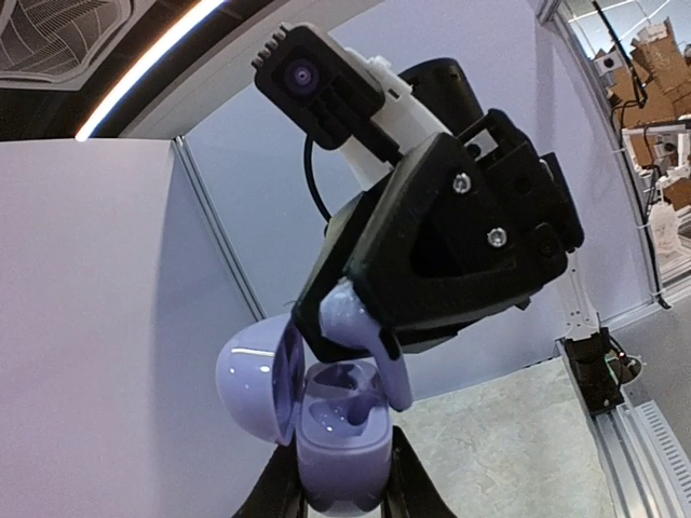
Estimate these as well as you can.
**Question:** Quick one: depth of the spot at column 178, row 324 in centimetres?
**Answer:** 78.5

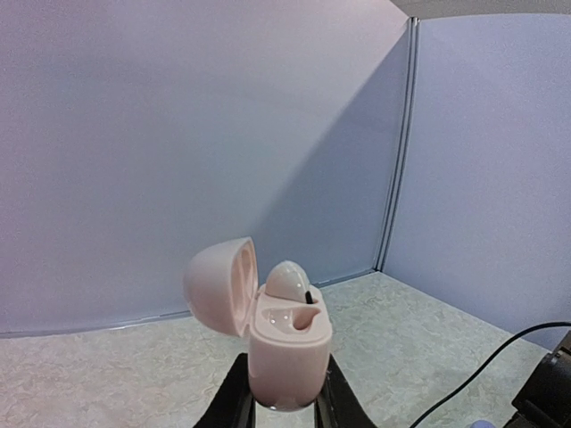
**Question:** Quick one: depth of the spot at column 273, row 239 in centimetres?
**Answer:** 75.9

